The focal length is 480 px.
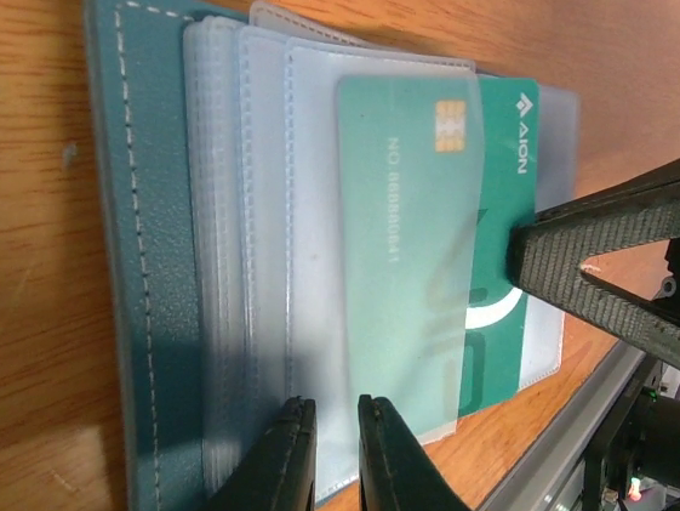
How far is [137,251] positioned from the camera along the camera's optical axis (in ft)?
0.228

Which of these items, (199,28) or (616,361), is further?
(616,361)

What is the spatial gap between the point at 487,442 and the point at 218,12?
17.6cm

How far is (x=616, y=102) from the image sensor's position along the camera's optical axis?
26.3cm

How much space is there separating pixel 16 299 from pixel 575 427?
314 millimetres

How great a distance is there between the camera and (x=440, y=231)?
0.108 meters

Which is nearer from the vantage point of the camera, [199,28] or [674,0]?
[199,28]

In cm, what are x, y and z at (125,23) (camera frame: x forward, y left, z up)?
(6.5, 3.0, 3.2)

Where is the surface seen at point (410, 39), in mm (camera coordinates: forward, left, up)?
(120, -18, 55)

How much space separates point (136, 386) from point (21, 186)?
0.033 meters

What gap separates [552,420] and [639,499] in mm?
171

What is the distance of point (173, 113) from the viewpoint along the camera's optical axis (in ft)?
0.228

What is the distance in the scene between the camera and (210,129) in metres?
0.071

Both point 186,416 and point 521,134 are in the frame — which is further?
point 521,134

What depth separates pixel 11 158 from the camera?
0.199 feet

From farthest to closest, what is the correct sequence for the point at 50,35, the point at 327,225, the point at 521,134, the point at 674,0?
the point at 674,0
the point at 521,134
the point at 327,225
the point at 50,35

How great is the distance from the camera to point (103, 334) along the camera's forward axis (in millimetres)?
72

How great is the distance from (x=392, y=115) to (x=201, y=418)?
65 mm

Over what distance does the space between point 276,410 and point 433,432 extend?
0.176ft

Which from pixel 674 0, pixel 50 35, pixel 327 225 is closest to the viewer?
pixel 50 35

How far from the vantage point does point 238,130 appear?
0.240 feet

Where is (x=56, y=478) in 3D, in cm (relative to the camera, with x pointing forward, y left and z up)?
(6.9, 4.2, -3.3)

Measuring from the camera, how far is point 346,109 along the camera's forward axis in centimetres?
8.6
